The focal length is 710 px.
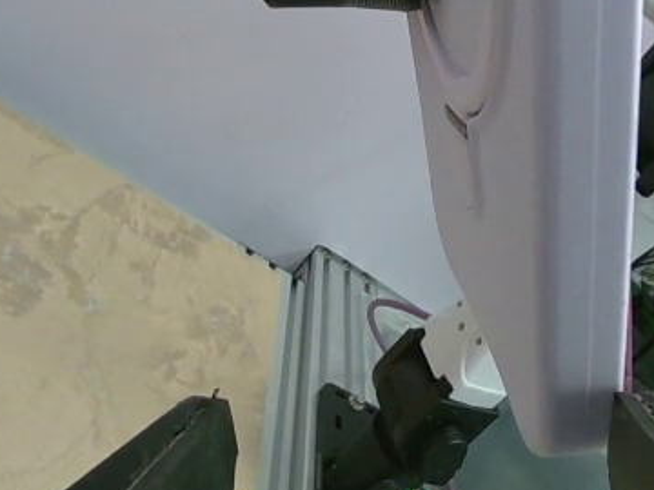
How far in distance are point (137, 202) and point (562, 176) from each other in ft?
2.112

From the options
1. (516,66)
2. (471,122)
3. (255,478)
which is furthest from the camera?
(255,478)

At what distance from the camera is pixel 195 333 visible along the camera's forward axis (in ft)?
1.990

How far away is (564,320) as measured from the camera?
87 mm

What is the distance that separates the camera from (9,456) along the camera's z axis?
43.3cm

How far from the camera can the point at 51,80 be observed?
0.731m

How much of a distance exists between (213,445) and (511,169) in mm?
51

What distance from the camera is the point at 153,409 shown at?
1.716 ft

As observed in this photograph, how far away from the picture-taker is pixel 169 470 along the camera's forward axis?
0.254 feet

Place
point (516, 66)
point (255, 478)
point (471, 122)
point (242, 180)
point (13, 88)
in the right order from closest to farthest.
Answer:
point (516, 66)
point (471, 122)
point (255, 478)
point (13, 88)
point (242, 180)

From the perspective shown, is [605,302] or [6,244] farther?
[6,244]

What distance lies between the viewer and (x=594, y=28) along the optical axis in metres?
0.070

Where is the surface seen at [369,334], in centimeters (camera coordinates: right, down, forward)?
(4.8, 9.6, 78.1)

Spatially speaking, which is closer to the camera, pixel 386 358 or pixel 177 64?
pixel 386 358

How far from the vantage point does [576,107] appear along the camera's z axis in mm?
74

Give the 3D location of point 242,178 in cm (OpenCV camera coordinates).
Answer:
(-9.1, -7.4, 79.4)

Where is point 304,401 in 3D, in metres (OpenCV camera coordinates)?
(-0.018, 0.134, 0.632)

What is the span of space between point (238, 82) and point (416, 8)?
2.117 feet

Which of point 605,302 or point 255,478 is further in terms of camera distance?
point 255,478

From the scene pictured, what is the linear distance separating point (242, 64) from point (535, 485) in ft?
1.788

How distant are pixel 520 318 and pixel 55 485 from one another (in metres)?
0.409

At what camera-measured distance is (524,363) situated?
98 mm

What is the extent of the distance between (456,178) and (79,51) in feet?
2.220
